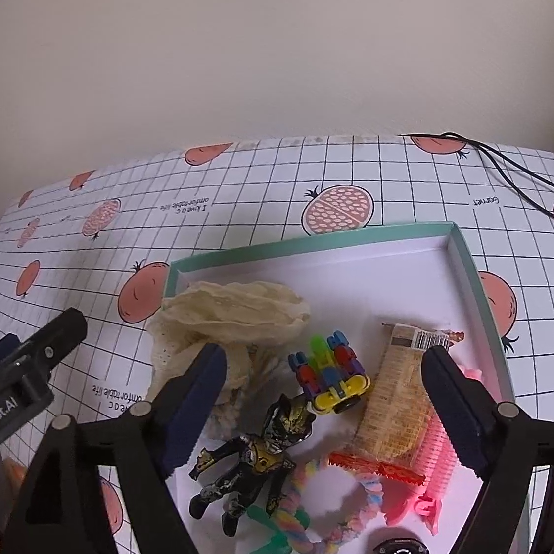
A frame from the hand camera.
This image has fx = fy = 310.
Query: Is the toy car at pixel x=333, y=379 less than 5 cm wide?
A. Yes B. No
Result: A.
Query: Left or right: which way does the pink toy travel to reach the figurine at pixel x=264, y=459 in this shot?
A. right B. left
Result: B.
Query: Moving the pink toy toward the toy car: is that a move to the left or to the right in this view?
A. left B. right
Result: A.
